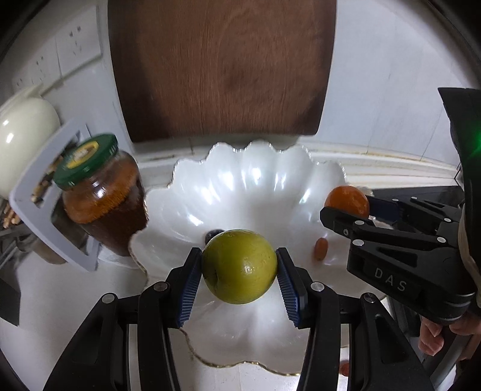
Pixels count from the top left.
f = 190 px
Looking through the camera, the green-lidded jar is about 13.2 cm away.
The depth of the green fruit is 9.3 cm.
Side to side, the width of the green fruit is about 4.4 cm.
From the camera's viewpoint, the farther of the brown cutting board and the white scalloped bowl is the white scalloped bowl.
